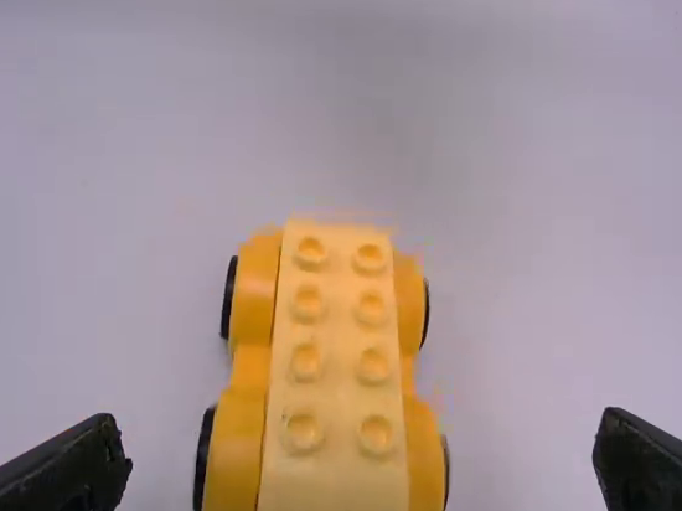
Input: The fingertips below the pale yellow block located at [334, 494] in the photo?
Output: No.
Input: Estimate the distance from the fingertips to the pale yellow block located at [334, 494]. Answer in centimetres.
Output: About 2 cm.
